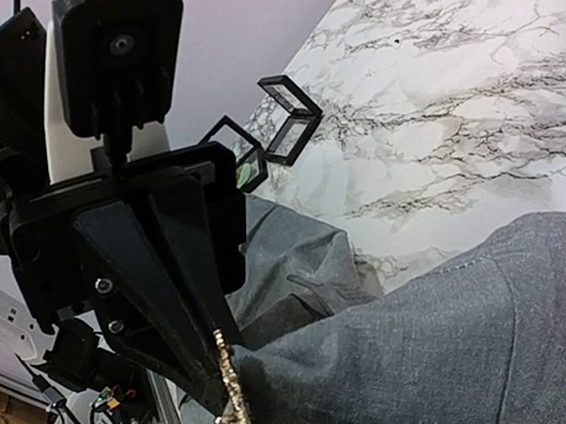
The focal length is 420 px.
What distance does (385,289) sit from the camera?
303 millimetres

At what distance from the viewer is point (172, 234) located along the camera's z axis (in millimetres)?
132

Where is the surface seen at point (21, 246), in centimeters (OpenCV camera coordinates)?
(-9.2, 1.1, 12.7)

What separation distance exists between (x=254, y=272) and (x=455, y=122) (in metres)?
0.21

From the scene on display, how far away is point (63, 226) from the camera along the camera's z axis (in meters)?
0.13

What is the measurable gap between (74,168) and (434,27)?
0.43 m

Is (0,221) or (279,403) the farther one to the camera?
(0,221)

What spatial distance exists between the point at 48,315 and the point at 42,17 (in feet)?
1.88

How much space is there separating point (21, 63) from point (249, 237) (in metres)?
0.22

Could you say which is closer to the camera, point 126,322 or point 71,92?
point 71,92

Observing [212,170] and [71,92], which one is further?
[212,170]

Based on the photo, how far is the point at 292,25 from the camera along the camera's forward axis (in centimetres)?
72.9

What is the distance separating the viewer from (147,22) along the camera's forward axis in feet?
0.34

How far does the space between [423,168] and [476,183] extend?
57 millimetres

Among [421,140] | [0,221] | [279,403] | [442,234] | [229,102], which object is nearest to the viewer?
[279,403]

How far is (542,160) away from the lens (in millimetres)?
253

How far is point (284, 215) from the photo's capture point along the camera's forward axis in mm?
334

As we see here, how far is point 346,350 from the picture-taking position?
0.331 feet

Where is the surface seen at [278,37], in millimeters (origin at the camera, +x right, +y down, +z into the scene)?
(-5, -319, 723)

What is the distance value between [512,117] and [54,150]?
0.31 m

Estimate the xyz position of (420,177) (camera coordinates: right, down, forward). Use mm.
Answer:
(114, -29, 336)

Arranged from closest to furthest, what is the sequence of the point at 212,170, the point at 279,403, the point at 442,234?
1. the point at 279,403
2. the point at 212,170
3. the point at 442,234

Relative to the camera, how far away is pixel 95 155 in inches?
6.08
